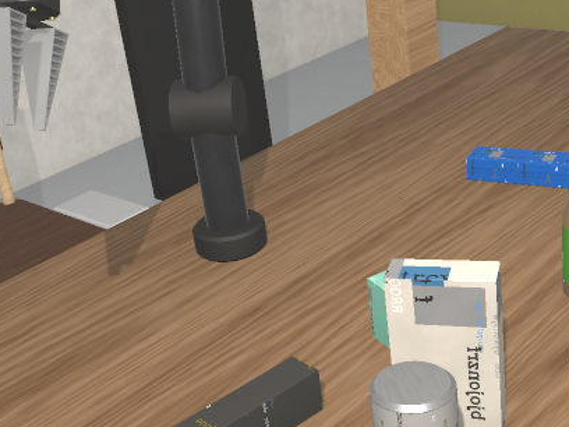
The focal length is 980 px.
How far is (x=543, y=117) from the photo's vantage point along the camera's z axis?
1.548 m

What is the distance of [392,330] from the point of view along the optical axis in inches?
33.27

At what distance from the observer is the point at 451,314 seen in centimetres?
82.2

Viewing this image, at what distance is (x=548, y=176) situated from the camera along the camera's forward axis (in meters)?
1.310

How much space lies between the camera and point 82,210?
2.448m

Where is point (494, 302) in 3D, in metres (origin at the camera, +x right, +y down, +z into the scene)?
(0.171, 0.072, 0.805)

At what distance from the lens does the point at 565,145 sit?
1436 millimetres

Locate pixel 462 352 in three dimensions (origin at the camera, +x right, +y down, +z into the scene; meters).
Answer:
(0.150, 0.118, 0.835)

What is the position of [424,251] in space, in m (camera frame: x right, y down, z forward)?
(0.170, 0.047, 1.195)

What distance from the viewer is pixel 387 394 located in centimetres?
73.6

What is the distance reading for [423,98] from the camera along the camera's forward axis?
170.6cm

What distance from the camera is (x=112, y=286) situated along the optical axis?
1217 millimetres
